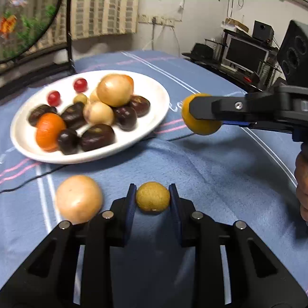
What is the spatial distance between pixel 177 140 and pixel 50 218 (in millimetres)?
174

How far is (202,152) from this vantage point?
17.7 cm

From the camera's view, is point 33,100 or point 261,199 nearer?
point 261,199

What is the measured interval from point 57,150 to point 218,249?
0.180m

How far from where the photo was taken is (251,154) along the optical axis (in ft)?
0.586

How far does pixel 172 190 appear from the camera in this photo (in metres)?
0.113

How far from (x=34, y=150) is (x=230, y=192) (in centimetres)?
23.2

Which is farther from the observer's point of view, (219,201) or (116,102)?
(116,102)

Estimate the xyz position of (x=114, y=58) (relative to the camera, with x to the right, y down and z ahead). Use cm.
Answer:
(-13.9, -33.4, 42.0)

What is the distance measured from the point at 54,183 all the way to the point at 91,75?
0.247 m

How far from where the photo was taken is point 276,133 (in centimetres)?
22.4

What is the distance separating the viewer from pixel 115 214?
0.266ft

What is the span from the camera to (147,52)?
1.692ft

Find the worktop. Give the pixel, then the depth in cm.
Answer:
(223, 177), 15.1 cm

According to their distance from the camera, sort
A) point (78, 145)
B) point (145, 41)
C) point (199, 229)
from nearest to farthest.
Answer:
1. point (199, 229)
2. point (78, 145)
3. point (145, 41)

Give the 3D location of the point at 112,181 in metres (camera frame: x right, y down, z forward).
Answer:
(-0.041, 0.027, 0.142)

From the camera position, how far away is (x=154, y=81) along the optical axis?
243 mm

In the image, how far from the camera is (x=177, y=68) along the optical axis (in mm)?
383
